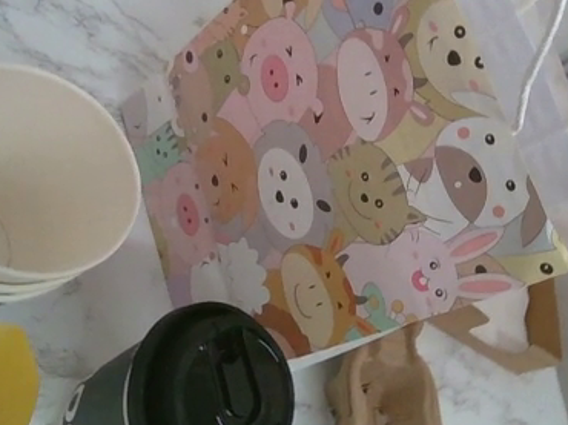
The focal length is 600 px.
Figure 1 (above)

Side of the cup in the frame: left.
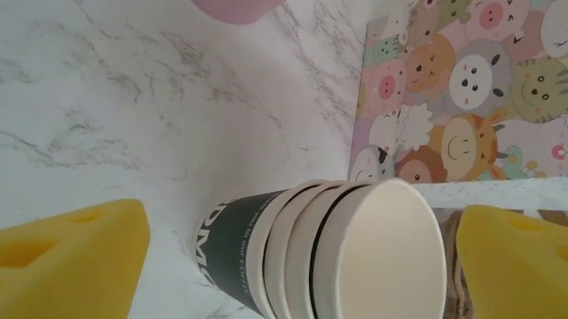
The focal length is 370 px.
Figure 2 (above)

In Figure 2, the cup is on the right.
